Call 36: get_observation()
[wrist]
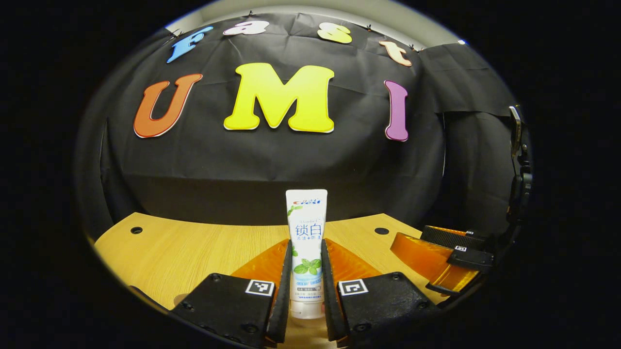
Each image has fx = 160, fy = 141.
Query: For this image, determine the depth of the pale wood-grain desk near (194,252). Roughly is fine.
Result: Approximately 26cm
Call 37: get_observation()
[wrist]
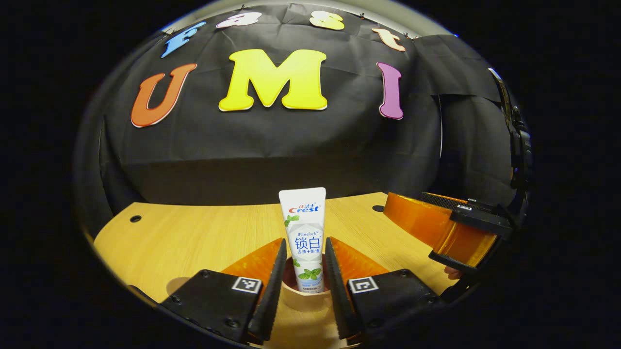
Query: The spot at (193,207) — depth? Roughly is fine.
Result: Approximately 40cm
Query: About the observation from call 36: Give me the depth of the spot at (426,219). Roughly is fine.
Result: Approximately 55cm
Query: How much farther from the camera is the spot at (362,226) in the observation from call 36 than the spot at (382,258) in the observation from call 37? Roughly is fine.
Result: 24cm
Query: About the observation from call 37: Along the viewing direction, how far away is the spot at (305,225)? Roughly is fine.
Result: Approximately 12cm
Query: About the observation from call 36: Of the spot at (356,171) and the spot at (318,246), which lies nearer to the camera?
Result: The spot at (318,246)
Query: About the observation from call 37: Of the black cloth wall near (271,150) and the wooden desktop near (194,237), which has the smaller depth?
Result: The wooden desktop
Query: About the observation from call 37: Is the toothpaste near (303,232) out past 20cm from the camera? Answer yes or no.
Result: No
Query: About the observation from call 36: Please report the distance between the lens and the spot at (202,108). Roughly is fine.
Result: Approximately 35cm
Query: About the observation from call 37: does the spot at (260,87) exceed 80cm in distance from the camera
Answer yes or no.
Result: No
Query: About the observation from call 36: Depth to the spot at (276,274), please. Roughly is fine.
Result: Approximately 8cm
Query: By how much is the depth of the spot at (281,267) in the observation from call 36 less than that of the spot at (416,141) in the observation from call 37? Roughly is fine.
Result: 44cm
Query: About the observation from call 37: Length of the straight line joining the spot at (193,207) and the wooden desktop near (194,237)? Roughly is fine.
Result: Approximately 18cm
